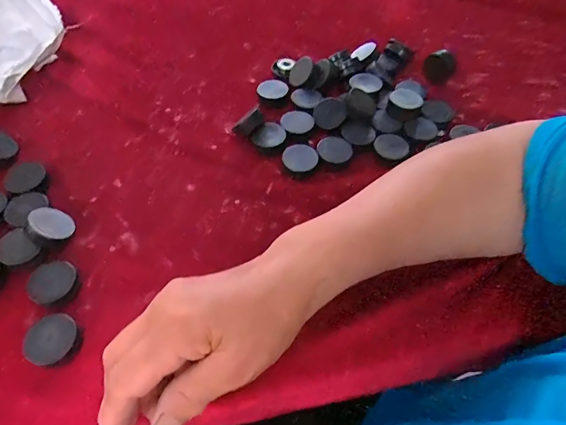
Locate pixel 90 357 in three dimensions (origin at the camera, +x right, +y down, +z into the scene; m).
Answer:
(-0.128, 0.097, 0.258)

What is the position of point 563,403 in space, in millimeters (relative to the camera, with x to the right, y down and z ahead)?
(143, 98, 198)

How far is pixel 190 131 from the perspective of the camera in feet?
1.26

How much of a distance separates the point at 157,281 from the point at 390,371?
0.19m

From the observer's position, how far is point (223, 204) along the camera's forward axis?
33.8 cm

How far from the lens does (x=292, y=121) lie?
0.38 m

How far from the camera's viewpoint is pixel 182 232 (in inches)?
12.67

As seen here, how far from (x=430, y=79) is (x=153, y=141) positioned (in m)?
0.33

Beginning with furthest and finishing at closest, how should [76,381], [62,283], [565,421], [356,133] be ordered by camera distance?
[356,133], [62,283], [76,381], [565,421]

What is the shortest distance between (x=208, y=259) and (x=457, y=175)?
205 mm

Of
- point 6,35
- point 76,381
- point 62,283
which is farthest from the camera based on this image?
point 6,35

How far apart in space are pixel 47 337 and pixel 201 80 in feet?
0.97

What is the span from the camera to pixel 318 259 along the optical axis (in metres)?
0.26

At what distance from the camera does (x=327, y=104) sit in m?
0.38

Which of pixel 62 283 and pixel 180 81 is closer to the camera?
pixel 62 283

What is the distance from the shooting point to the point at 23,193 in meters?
0.32

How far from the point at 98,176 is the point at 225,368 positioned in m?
0.23

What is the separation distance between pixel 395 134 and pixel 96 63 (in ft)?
1.15

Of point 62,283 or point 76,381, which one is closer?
point 76,381

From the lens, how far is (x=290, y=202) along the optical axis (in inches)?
13.25

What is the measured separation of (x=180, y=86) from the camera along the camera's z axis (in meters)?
0.42

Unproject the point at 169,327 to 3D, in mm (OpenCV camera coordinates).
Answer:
(-60, 61, 204)

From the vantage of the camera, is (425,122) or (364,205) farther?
(425,122)
